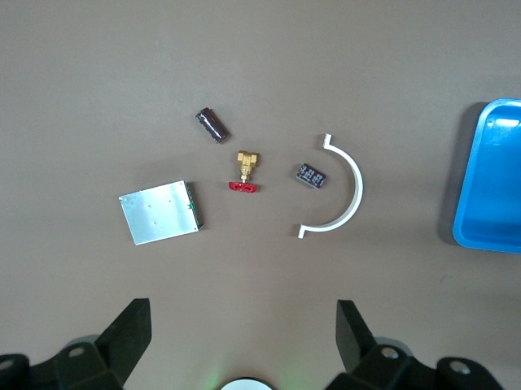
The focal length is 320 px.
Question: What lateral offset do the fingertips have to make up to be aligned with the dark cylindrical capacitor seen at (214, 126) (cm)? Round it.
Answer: left by 8 cm

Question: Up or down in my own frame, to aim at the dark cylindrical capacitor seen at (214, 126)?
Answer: up

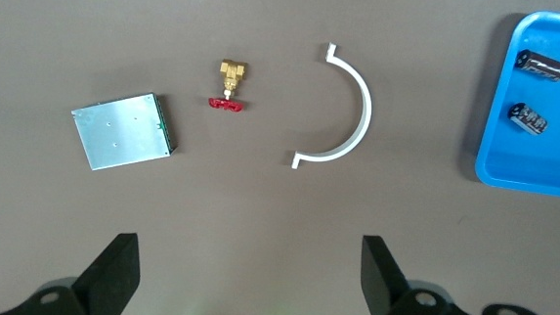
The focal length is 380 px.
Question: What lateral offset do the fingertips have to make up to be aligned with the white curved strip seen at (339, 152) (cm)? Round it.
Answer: right by 11 cm

